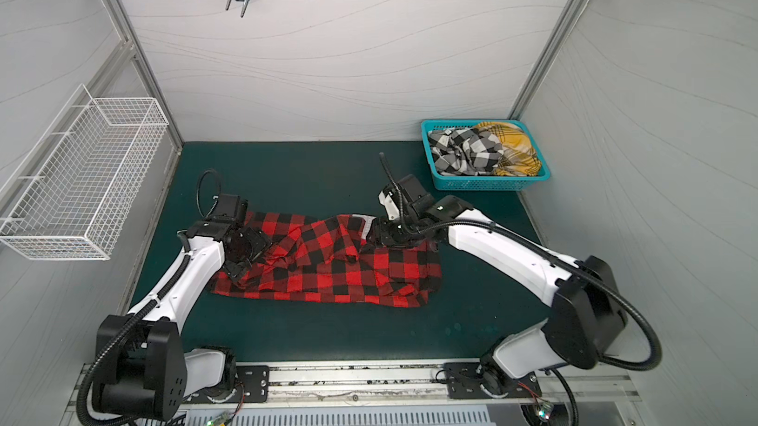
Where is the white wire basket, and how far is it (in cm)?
(73, 196), 69.7 cm
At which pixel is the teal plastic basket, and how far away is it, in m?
(482, 155), 1.066 m
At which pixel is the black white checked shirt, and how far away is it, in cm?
(457, 151), 111.6 cm
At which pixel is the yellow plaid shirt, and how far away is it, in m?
(519, 157), 1.053 m
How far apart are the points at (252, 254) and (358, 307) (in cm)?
31.2
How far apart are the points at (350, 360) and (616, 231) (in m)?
0.69
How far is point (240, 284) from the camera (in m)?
0.88
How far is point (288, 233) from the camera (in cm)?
97.4
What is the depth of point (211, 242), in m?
0.58
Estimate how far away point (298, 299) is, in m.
0.87
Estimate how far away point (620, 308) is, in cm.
46.5
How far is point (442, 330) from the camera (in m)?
0.83
